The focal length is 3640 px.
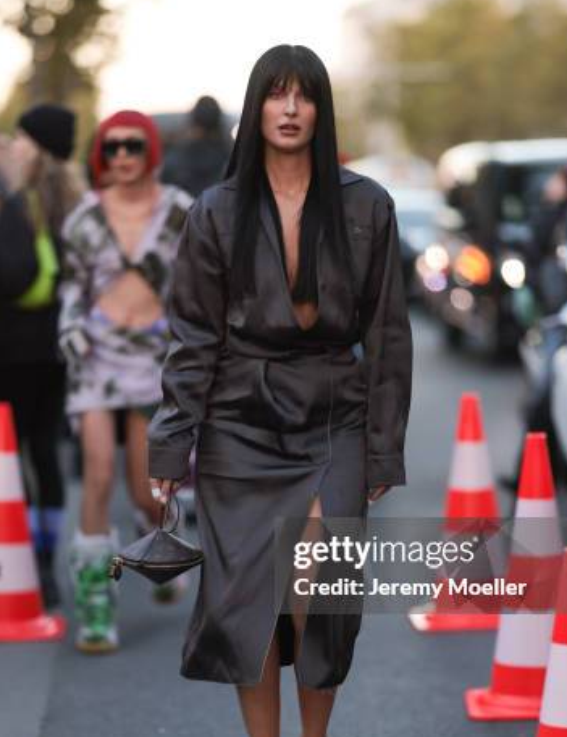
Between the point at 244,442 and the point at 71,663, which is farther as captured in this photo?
the point at 71,663

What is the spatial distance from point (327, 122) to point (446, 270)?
2574 centimetres

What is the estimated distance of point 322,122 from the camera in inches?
329

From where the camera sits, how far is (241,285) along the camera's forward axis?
328 inches

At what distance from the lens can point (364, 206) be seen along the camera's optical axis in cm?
846

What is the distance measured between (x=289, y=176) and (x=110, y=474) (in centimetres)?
407

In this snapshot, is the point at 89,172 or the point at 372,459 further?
the point at 89,172

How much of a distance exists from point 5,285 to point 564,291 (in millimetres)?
3484

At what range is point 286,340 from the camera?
8368 mm

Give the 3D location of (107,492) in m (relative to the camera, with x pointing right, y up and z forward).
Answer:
(-0.60, -0.42, 12.43)

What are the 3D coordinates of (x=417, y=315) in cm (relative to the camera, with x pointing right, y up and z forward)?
(177, 69, 4813)

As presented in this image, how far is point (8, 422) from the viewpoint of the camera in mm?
13156

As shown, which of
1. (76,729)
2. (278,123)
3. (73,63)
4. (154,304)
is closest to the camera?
(278,123)

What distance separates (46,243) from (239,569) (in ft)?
17.8

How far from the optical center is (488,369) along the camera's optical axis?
3263cm

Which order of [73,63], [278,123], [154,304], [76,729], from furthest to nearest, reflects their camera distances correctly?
[73,63] > [154,304] > [76,729] > [278,123]

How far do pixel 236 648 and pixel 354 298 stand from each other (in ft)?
2.80

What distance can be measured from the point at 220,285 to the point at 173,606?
5.57 meters

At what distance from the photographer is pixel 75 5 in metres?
47.7

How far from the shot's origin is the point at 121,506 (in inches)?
726

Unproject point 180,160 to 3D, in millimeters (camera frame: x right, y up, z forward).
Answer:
(-522, 1048, 18404)

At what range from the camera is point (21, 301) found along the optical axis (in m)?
13.6

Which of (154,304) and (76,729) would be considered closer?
(76,729)
